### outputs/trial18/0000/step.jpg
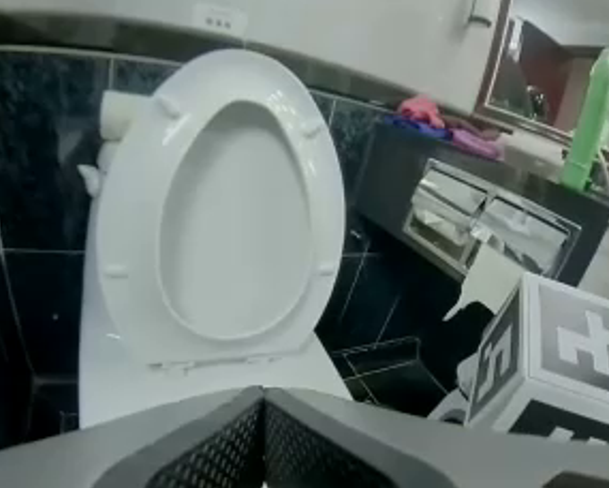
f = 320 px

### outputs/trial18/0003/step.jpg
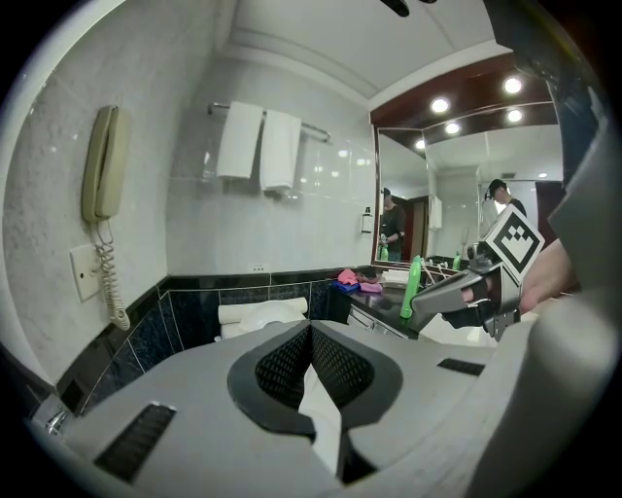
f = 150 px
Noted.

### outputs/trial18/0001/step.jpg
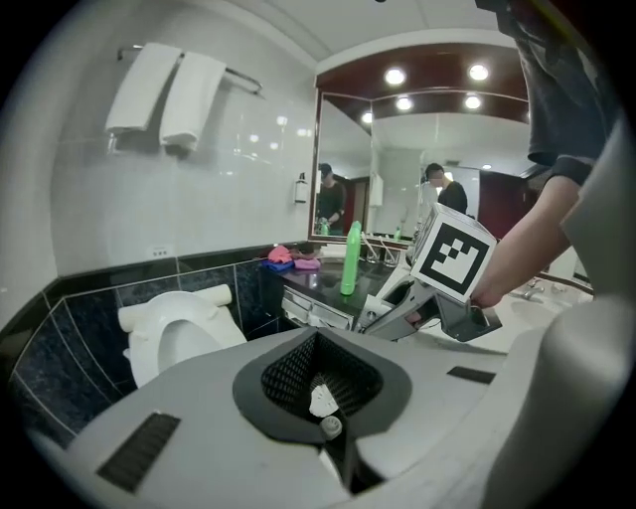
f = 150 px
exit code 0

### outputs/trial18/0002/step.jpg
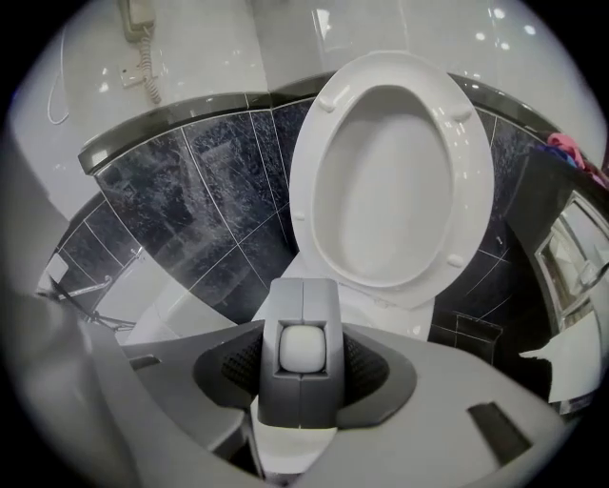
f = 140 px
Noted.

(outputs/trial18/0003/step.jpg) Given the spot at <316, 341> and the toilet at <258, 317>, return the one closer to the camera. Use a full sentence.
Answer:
In the depth comparison of the spot at <316, 341> and the toilet at <258, 317>, the closer one is the spot at <316, 341>.
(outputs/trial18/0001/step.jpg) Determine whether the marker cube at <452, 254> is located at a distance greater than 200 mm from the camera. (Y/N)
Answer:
N
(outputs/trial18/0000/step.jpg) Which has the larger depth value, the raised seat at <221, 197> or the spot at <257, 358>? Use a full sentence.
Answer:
Depth comparison of the raised seat at <221, 197> and the spot at <257, 358>: the farther is the spot at <257, 358>.
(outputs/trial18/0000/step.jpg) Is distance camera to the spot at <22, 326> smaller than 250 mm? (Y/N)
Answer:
N
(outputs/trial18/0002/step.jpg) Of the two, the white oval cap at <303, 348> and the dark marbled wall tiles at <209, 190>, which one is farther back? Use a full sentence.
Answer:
Comparing the white oval cap at <303, 348> with the dark marbled wall tiles at <209, 190>, the object at greater depth is the dark marbled wall tiles.
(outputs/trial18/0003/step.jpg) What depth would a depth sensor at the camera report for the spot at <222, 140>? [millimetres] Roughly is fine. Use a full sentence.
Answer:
Judging by eye, the spot at <222, 140> is 442 mm from the camera.
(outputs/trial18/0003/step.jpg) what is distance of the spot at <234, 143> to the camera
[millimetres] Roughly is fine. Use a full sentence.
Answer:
In camera coordinates, the spot at <234, 143> has a depth of 453 mm.
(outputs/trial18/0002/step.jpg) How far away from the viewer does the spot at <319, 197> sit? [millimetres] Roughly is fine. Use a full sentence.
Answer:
The spot at <319, 197> appears at a camera distance of 245 mm.
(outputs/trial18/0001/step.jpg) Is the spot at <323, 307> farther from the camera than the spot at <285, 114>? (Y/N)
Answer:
N
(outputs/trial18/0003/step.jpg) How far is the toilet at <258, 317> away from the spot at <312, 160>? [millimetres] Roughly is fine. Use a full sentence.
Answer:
The distance separating the toilet at <258, 317> and the spot at <312, 160> is roughly 765 mm.
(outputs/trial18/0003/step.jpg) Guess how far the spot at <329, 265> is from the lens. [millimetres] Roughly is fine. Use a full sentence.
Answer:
From where the picture was taken, the spot at <329, 265> is about 832 mm away.
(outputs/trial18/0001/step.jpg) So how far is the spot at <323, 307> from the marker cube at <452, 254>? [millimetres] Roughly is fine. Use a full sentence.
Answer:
The vector from the spot at <323, 307> to the marker cube at <452, 254> has a length of 443 mm.
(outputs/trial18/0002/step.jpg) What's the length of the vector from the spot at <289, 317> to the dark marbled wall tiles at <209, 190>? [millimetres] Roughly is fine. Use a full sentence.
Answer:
The distance of the spot at <289, 317> from the dark marbled wall tiles at <209, 190> is about 433 mm.
